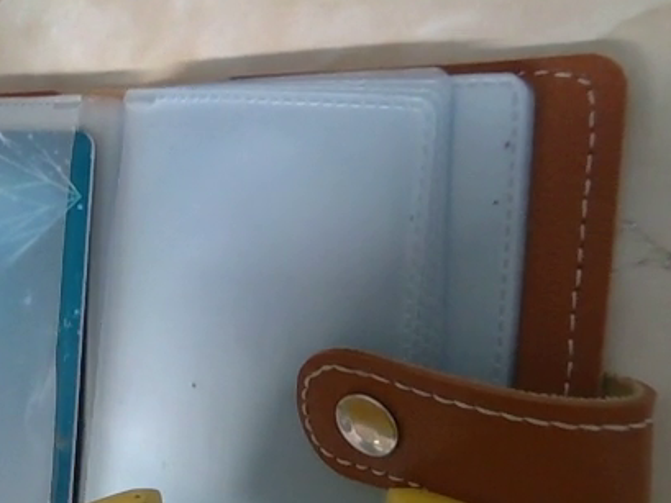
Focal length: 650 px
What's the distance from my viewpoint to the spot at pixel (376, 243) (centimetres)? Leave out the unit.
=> 9.0
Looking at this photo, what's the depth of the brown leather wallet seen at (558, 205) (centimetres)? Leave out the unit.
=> 8.4
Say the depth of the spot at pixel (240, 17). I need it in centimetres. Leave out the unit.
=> 11.3
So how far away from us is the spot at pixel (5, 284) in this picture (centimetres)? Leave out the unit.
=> 12.2
